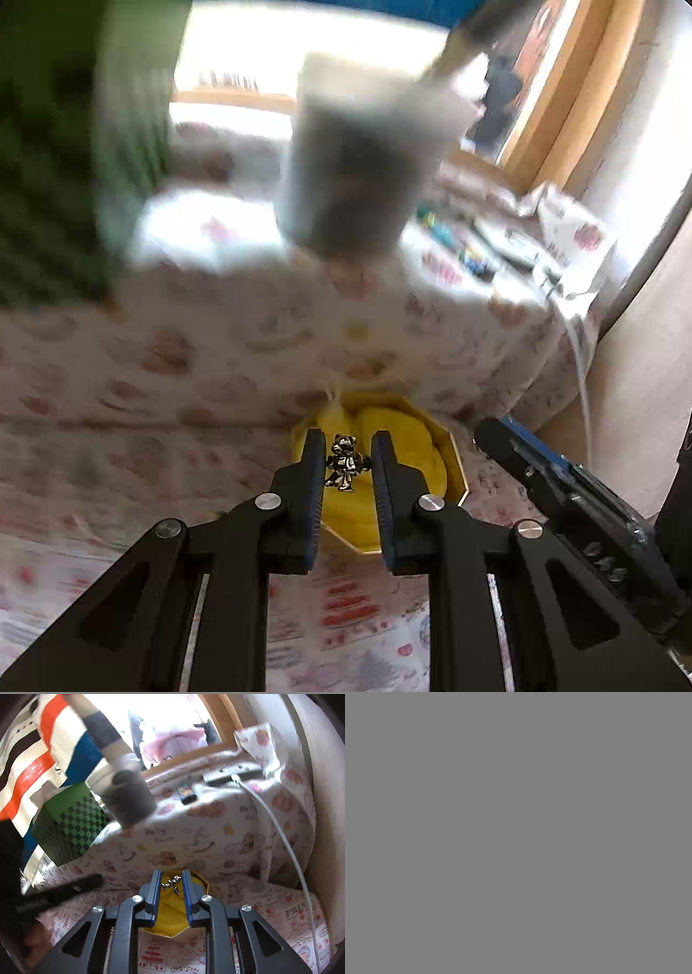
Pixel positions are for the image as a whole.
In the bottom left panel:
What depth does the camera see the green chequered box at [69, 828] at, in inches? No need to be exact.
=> Approximately 8 in.
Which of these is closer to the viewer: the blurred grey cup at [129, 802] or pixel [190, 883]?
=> Pixel [190, 883].
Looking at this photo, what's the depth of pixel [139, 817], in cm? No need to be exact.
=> Approximately 20 cm.
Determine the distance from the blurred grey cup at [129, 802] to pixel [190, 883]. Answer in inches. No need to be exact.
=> Approximately 6 in.
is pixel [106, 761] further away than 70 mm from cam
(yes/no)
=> Yes.
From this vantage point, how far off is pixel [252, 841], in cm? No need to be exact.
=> Approximately 17 cm.
